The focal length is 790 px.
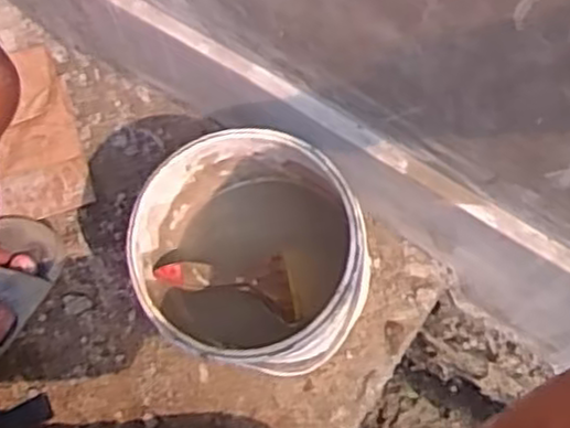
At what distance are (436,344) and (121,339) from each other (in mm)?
372

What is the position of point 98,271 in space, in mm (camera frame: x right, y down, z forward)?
(-185, 58, 793)

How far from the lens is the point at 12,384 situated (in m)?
0.772

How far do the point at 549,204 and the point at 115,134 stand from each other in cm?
44.8

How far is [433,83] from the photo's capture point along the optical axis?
0.543m

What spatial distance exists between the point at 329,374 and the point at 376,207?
16.5cm

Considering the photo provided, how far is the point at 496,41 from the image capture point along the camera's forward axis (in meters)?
0.464

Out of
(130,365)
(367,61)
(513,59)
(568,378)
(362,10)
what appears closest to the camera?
(568,378)

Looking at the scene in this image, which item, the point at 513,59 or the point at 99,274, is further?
the point at 99,274

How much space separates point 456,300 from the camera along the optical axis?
0.799 meters

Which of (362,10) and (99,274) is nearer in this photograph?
(362,10)

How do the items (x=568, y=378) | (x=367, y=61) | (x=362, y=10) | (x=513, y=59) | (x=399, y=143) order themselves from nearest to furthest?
(x=568, y=378) < (x=513, y=59) < (x=362, y=10) < (x=367, y=61) < (x=399, y=143)

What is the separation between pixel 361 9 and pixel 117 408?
459 mm

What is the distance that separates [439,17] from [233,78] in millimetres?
261

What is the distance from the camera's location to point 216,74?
70.5 cm

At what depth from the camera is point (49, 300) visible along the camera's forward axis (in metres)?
0.783

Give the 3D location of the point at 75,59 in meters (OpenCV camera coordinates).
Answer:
(-0.218, -0.161, 0.831)

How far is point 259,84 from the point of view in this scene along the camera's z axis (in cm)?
67.9

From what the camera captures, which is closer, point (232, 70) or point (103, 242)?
point (232, 70)

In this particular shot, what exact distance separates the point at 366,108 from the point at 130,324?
0.329 m

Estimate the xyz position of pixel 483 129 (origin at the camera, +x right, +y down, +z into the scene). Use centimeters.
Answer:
(13.9, -5.9, 54.8)

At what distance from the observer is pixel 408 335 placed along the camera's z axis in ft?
2.453

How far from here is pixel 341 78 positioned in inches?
24.11
